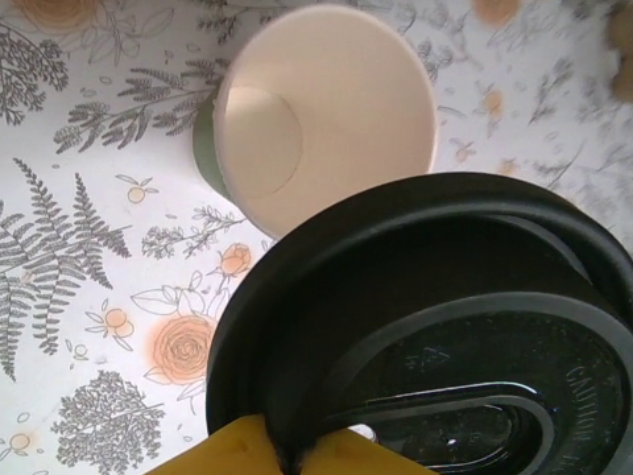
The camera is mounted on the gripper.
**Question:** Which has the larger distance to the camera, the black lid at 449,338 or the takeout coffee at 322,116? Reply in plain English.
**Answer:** The more distant is the takeout coffee.

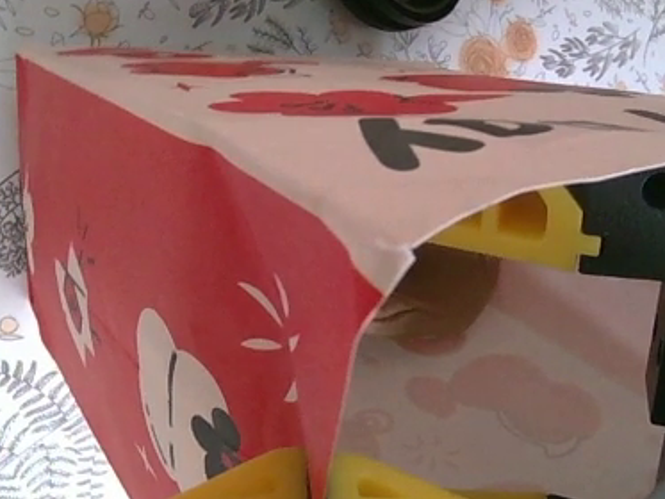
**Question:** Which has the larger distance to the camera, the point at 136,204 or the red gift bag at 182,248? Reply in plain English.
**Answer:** The more distant is the point at 136,204.

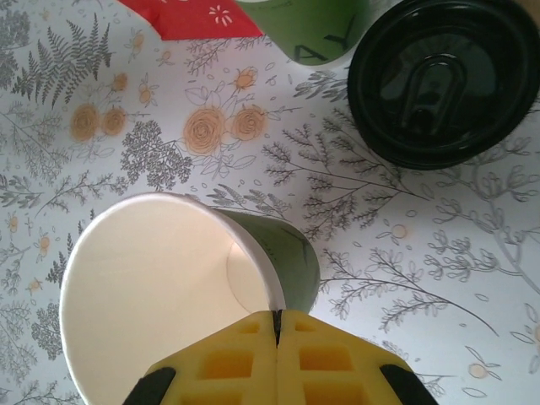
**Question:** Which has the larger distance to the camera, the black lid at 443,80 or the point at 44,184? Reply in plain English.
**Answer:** The more distant is the point at 44,184.

